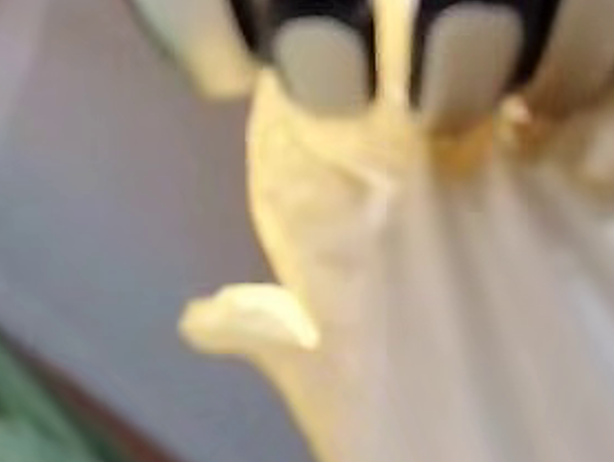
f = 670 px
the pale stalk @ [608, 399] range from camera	0.078 m
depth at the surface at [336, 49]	0.089 m
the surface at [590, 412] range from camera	0.078 m
